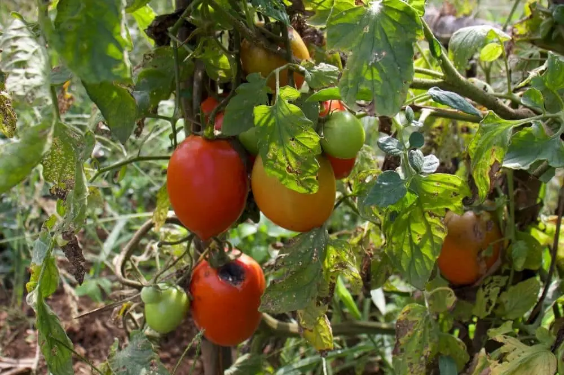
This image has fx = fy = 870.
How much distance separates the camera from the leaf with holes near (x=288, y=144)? Around 54.6 cm
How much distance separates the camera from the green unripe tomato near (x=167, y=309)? Around 68.5 cm
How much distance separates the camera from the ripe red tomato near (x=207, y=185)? Around 59.0 cm
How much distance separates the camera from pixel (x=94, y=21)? Around 46.0 cm
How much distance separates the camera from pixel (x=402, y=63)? Around 51.5 cm
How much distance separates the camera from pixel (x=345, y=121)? Around 56.6 cm
